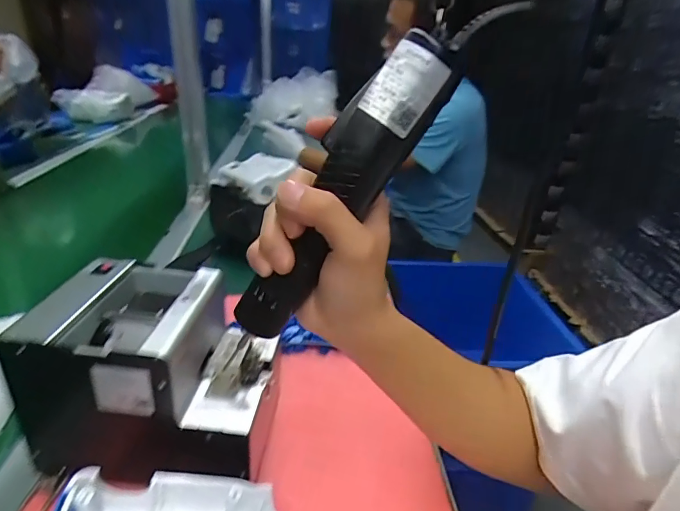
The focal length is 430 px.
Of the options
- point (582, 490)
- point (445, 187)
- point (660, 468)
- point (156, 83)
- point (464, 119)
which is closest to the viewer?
point (660, 468)

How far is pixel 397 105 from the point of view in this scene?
0.214m

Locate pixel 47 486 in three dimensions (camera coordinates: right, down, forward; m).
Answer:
(-0.235, 0.185, 0.342)

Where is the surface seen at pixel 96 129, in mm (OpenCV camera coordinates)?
(-978, -506, 1716)

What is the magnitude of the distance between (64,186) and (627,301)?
2.415 metres

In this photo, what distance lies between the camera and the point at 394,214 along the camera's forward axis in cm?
135.5

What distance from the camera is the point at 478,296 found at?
3.960 ft

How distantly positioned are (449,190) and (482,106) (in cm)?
27.6

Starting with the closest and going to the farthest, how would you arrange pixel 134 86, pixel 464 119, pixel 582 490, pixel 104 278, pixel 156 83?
pixel 582 490
pixel 104 278
pixel 464 119
pixel 134 86
pixel 156 83

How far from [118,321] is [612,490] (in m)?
0.381

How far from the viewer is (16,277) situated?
149.0 cm

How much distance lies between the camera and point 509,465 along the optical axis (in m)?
0.332

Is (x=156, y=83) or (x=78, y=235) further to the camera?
(x=156, y=83)

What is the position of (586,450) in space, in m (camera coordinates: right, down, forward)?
(0.162, 0.128, 0.282)

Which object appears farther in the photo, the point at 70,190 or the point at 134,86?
the point at 134,86

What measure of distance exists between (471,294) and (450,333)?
15.6 cm

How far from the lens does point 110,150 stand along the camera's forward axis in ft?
6.458

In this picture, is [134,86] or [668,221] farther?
[134,86]

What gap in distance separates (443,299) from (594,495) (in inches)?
37.41

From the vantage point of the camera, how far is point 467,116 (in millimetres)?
1062

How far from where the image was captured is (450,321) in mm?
1268

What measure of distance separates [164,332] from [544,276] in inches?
89.57

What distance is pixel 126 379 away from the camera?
0.299 meters
